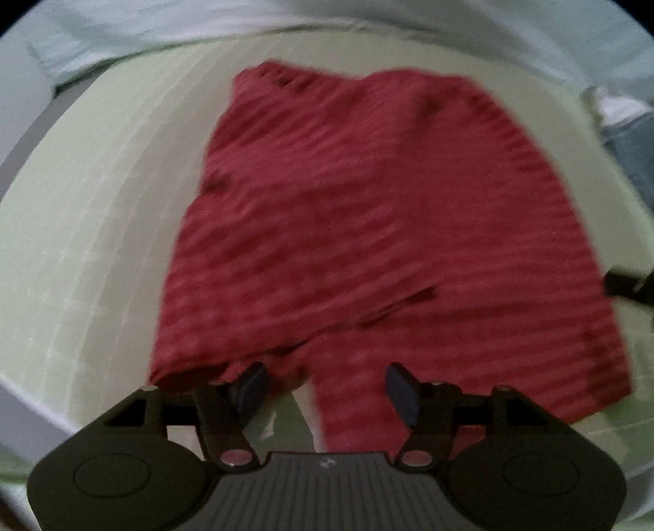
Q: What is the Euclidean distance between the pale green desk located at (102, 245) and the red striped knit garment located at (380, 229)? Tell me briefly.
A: About 21.9 centimetres, straight-line.
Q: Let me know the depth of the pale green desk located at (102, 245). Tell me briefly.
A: 20.0 centimetres, roughly.
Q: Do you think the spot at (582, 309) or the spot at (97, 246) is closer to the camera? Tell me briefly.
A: It looks like the spot at (582, 309) is nearer.
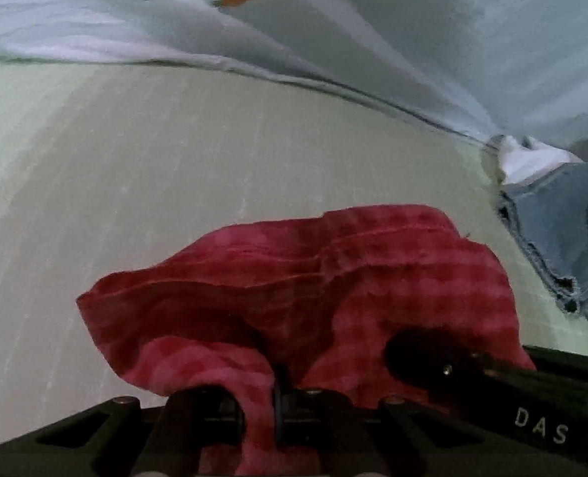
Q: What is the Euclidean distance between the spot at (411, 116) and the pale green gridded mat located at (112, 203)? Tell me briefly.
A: About 48.0 centimetres, straight-line.
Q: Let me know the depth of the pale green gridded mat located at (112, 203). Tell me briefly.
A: 32.4 centimetres, roughly.
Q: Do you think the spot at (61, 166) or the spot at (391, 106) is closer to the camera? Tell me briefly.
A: It looks like the spot at (61, 166) is nearer.
